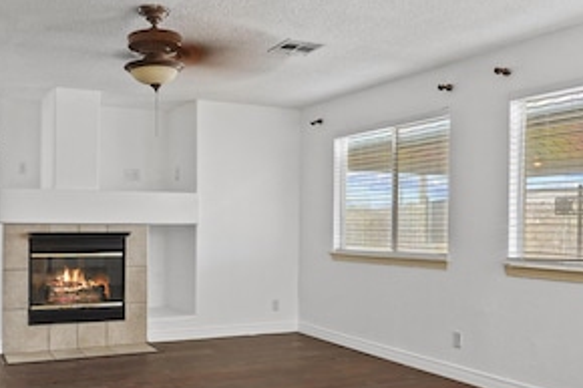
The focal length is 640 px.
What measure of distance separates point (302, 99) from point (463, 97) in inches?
77.0

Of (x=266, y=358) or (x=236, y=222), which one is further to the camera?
(x=236, y=222)

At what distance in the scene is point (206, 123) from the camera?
21.9 ft

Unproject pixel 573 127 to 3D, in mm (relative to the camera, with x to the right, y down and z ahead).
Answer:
(1813, -419, 4430)

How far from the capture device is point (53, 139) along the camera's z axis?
5.95 meters

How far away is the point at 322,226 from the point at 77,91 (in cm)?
286

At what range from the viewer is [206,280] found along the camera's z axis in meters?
6.63

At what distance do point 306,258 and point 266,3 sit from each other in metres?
3.77

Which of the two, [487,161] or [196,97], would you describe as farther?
[196,97]

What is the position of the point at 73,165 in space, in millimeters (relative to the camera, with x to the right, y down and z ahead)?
(-2124, -270, 5993)

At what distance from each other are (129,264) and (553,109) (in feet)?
12.9

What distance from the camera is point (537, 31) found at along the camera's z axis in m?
4.50

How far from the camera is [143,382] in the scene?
185 inches

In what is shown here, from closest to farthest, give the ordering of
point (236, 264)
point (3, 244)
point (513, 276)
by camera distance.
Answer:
1. point (513, 276)
2. point (3, 244)
3. point (236, 264)

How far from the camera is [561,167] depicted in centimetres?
450

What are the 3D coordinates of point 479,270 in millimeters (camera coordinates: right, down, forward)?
(1400, 591, 5006)

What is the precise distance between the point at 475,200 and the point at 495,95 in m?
0.78

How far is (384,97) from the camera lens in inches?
238

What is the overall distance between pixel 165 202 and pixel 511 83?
10.9 ft

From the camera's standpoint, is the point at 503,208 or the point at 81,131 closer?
the point at 503,208

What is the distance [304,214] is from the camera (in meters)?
7.17

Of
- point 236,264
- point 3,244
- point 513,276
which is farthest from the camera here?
point 236,264

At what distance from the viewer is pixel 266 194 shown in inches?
277
